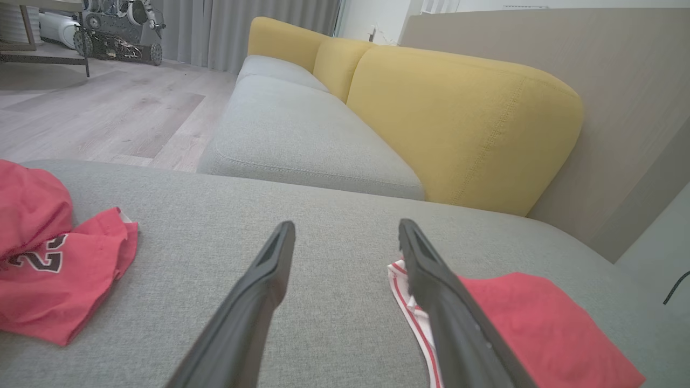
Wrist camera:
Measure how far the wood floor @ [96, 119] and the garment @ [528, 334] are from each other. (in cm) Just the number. 177.4
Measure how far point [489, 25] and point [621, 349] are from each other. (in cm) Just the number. 118.7
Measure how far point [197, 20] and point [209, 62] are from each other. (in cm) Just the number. 43.2
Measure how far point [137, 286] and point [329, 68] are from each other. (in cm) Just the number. 206.3
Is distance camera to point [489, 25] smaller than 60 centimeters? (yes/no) No
